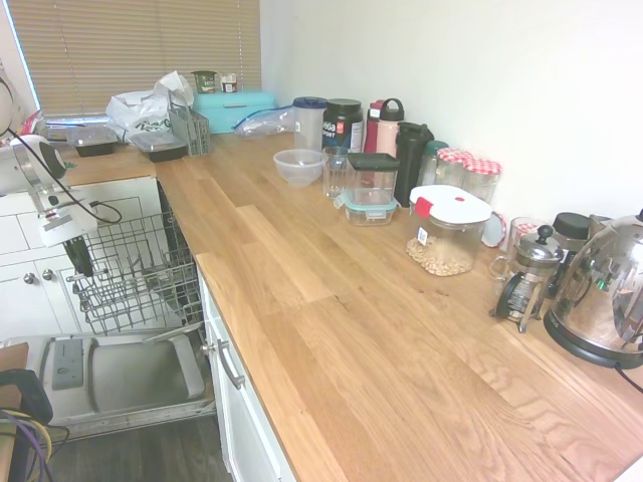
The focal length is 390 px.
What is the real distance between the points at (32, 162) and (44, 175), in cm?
3.4
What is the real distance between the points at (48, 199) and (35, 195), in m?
0.04
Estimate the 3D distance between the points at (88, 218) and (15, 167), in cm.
17.1
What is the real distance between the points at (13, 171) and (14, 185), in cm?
3.3
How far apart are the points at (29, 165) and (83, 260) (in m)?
0.26
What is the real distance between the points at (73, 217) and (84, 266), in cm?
14.1
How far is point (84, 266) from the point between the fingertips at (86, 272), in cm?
2.1
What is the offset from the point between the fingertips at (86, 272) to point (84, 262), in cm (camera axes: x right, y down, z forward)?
0.2, -2.6, -1.2
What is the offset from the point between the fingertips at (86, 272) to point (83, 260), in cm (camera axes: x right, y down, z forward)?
0.1, -3.1, -1.4
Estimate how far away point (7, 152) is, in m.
0.82
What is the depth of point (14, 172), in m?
0.82
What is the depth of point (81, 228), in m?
0.91
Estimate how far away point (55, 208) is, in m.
0.92
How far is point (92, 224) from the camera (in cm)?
92.5
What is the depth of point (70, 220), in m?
0.92
